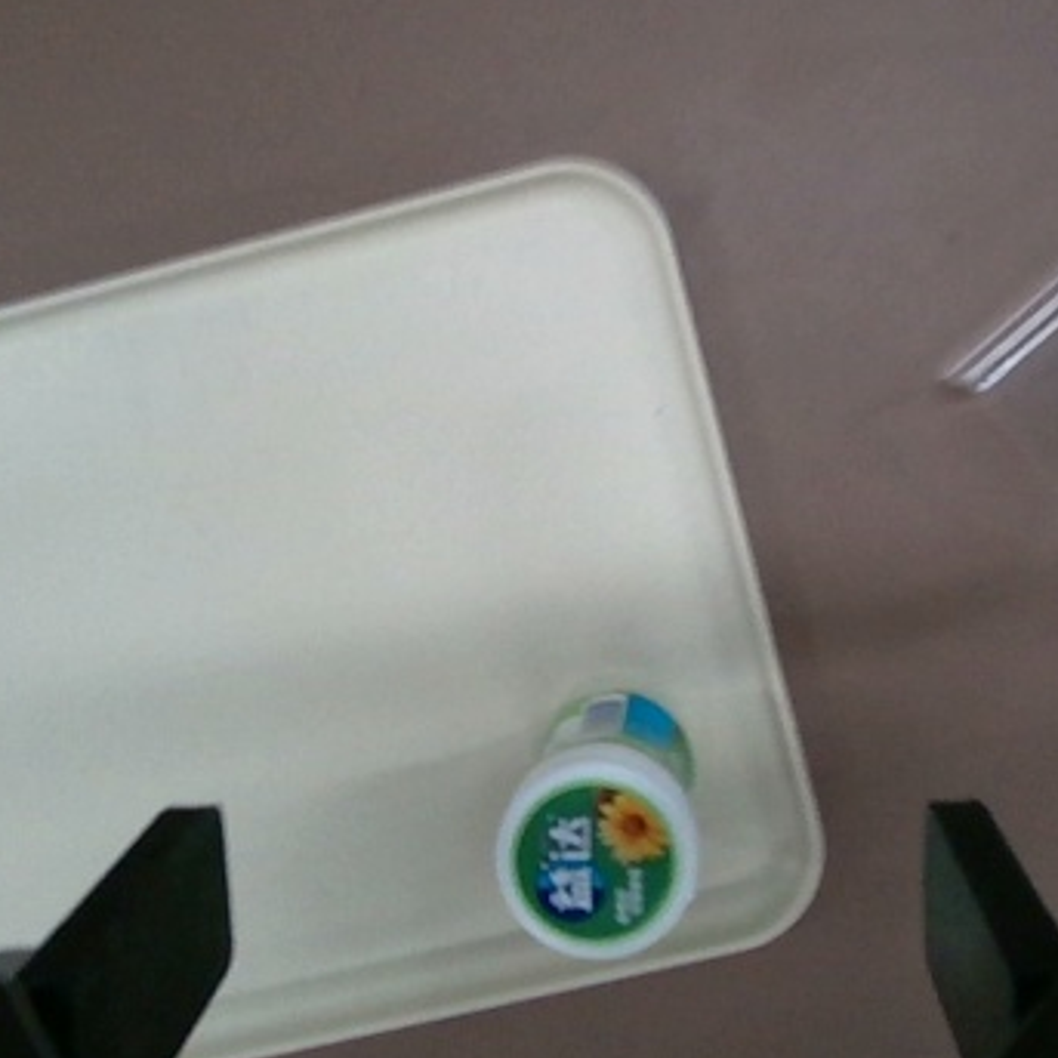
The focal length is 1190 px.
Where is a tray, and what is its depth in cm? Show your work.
Location: (124, 590)
Edge pixels: (109, 281), (304, 1049)
Apparent size = sqrt((304 - 109)^2 + (1049 - 281)^2) = 792 px
Physical size ≈ 27.3 cm
Depth = focal length * physical size / apparent size = 1190 * 27.3 / 792 = 41.0 cm
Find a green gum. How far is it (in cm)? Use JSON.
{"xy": [603, 855], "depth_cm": 32.0}
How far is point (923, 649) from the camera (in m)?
0.397
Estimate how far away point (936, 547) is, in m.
0.396
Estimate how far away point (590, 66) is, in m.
0.397
